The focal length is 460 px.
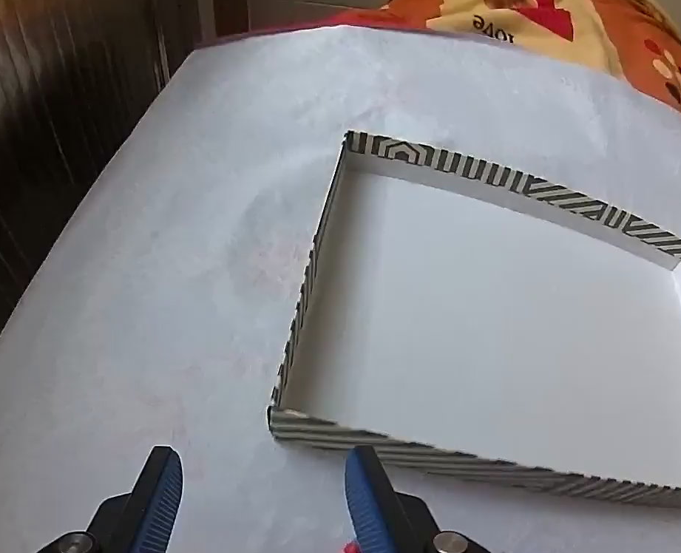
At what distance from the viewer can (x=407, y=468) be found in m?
0.206

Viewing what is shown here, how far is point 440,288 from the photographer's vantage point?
28.3 cm

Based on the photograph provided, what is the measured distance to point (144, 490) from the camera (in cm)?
8.4

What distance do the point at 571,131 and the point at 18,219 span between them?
53.9cm

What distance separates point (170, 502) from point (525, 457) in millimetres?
193

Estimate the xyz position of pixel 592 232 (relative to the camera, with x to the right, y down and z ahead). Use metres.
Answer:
(0.215, -0.043, 0.343)

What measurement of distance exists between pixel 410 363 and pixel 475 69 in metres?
0.317

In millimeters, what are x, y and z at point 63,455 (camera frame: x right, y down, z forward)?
(-136, 87, 182)

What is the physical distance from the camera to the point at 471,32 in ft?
1.408

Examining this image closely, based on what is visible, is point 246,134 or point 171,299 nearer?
point 171,299

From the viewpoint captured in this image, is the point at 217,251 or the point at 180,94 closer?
the point at 217,251

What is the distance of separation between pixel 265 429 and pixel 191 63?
39.1 cm

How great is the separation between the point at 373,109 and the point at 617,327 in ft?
0.862

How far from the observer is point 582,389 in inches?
9.80

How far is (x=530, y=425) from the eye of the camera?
0.230m

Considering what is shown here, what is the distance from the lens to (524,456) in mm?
217

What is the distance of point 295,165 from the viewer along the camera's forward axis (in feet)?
1.129

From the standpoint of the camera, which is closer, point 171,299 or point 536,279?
point 171,299

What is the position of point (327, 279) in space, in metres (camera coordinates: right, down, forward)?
(-0.007, 0.002, 0.271)

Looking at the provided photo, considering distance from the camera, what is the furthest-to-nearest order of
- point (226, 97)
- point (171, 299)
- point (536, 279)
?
point (226, 97) > point (536, 279) > point (171, 299)

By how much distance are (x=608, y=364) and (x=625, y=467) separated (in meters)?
0.071

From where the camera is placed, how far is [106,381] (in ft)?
0.697

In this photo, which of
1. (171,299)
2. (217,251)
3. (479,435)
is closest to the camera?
(479,435)
